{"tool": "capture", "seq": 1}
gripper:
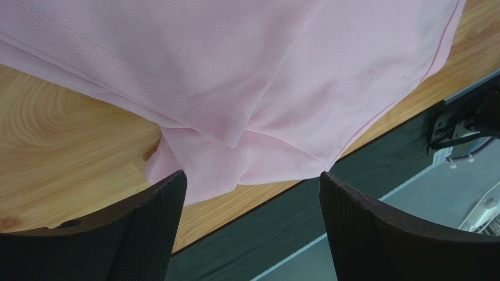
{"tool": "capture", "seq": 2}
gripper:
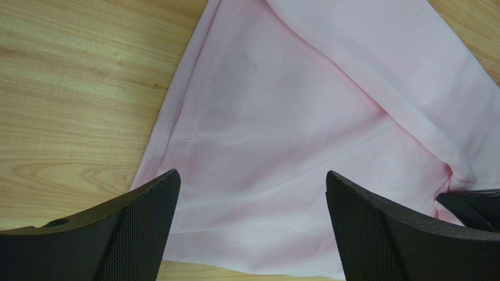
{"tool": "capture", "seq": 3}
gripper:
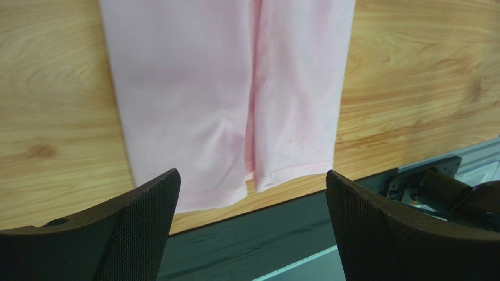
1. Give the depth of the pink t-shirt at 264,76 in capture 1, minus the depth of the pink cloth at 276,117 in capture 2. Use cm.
-4 cm.
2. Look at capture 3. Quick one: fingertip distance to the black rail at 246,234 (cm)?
Approximately 19 cm.
